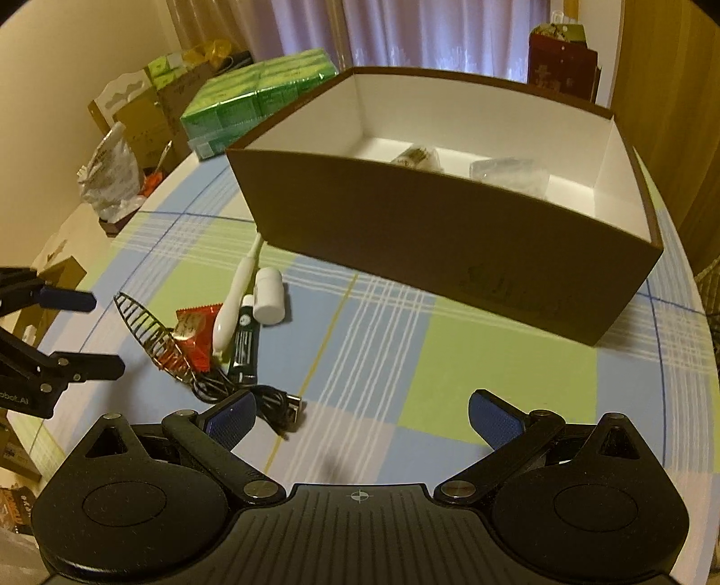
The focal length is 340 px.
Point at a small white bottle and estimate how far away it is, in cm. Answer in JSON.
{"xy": [268, 309], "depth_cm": 26.9}
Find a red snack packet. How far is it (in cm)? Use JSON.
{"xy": [193, 330], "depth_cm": 25.7}
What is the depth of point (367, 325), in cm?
27.2
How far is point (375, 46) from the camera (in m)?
1.133
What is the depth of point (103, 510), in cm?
4.0
